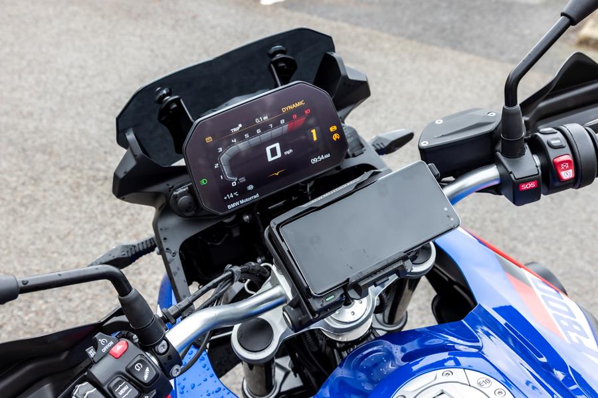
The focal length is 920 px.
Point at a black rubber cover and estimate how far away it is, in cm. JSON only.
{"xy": [142, 318], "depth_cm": 86.9}
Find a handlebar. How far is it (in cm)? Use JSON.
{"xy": [223, 316], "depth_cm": 92.8}
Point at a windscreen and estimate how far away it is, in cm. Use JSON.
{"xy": [218, 87], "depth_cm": 108.9}
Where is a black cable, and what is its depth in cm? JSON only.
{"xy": [211, 284], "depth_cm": 95.8}
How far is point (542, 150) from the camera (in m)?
1.06
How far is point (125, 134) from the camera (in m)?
1.04
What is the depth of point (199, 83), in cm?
106.8
